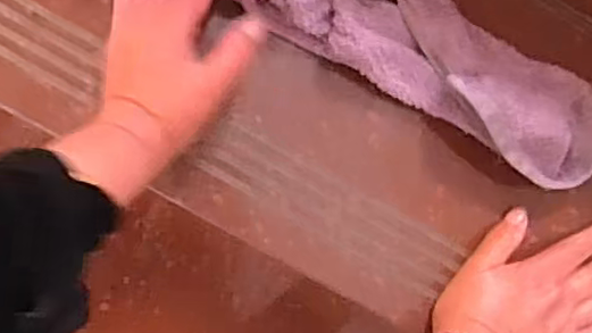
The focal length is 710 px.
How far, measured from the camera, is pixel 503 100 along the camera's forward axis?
0.445 metres

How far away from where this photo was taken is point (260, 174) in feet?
1.537

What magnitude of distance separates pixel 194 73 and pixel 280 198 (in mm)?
111

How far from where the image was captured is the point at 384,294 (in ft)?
1.590

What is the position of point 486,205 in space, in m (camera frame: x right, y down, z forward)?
(0.131, 0.026, 0.491)

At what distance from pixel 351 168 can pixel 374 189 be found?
21 mm

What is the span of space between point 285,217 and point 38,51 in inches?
7.61

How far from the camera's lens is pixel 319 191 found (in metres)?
0.477

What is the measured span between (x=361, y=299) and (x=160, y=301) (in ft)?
0.675

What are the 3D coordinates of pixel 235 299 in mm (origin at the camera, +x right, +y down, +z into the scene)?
(-53, 115, 628)

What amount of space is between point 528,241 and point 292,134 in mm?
182

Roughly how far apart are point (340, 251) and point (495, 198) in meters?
0.115

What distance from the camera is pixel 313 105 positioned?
0.473 m

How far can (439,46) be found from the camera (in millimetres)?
457

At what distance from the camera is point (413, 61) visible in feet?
1.507

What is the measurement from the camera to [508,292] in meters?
0.465

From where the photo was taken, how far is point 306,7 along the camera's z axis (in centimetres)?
45.0

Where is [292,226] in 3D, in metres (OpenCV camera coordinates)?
(-0.003, 0.039, 0.474)
